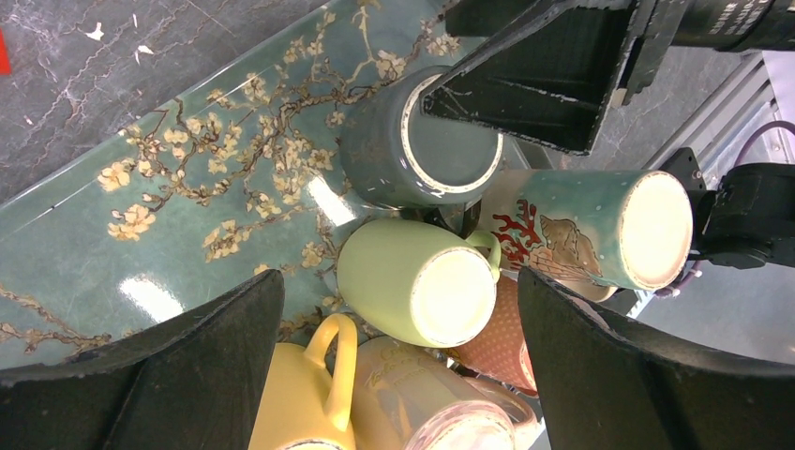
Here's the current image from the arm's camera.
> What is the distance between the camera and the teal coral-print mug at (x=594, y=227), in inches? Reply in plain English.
The distance between the lens and the teal coral-print mug at (x=594, y=227) is 9.6 in.
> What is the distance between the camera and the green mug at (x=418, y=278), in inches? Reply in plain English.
The distance between the lens and the green mug at (x=418, y=278) is 8.6 in.
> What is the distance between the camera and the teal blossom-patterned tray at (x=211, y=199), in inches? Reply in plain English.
The distance between the lens and the teal blossom-patterned tray at (x=211, y=199) is 10.4 in.
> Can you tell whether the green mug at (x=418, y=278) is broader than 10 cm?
Nope
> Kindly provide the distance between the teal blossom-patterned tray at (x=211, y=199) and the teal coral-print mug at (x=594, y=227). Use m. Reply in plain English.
The direct distance between the teal blossom-patterned tray at (x=211, y=199) and the teal coral-print mug at (x=594, y=227) works out to 0.244 m.
